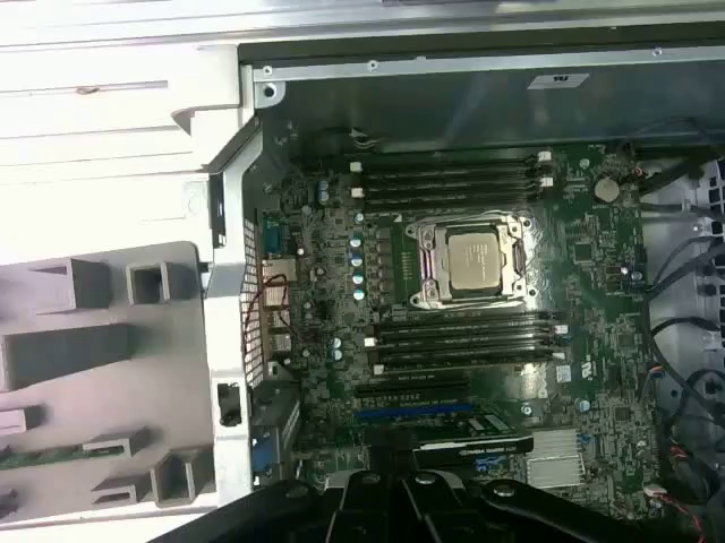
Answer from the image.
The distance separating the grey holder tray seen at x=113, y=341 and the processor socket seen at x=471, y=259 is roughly 0.283 m.
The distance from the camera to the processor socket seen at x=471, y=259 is 0.352 m.
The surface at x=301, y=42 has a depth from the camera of 0.212 m.
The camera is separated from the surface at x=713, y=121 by 0.324 m.
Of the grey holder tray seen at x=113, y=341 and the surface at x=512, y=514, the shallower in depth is the surface at x=512, y=514.
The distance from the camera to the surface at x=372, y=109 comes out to 0.268 m.
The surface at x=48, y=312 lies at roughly 0.328 m from the camera.
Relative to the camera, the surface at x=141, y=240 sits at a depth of 0.372 m.
